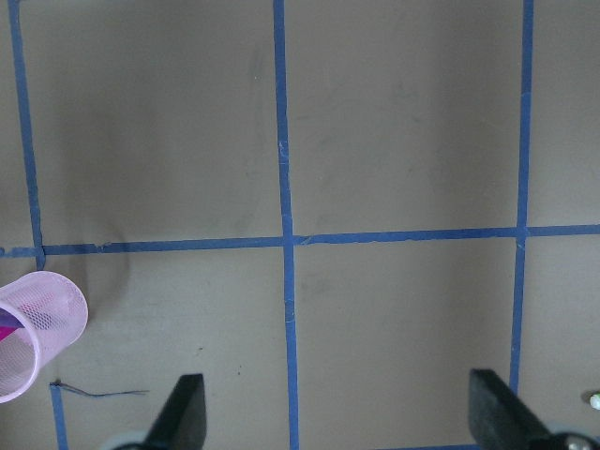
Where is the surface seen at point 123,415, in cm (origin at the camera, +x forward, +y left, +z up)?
(46.0, 18.9, -20.2)

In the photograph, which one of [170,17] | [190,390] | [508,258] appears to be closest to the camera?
[190,390]

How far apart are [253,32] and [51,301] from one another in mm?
307

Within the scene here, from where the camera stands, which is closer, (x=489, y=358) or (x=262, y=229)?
(x=262, y=229)

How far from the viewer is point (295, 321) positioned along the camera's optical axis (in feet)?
1.48

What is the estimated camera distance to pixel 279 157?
1.392ft

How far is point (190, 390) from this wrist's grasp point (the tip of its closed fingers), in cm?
5.4

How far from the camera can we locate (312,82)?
415 mm

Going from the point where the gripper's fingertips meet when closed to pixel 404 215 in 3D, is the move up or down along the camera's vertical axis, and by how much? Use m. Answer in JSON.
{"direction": "up", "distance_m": 0.068}

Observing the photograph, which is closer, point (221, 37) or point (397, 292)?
point (221, 37)

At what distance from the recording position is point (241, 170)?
1.395 feet

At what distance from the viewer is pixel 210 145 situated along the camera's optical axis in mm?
421

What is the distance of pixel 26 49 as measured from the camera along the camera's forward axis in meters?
0.40

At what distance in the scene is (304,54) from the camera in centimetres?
41.1

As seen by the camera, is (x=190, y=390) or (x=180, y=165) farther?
(x=180, y=165)

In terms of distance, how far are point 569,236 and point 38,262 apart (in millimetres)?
536

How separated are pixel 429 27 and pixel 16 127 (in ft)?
1.32

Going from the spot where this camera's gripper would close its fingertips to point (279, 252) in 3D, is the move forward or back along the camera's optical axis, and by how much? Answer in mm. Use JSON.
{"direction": "forward", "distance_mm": 278}

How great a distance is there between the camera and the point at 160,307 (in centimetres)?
44.3

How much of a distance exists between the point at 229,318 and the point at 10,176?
253 mm

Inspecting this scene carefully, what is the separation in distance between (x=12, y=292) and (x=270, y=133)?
266 millimetres

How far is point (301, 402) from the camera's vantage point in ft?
1.52

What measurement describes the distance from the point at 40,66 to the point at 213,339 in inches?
12.24

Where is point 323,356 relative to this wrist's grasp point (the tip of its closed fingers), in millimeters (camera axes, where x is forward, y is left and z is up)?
(296, -11, -80)

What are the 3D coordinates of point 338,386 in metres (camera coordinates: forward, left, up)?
(0.462, -0.039, -0.171)

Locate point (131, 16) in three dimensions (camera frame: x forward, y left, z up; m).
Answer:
(0.401, 0.157, 0.193)

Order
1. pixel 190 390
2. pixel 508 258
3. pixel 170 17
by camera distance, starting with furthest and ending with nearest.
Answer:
pixel 508 258 > pixel 170 17 > pixel 190 390
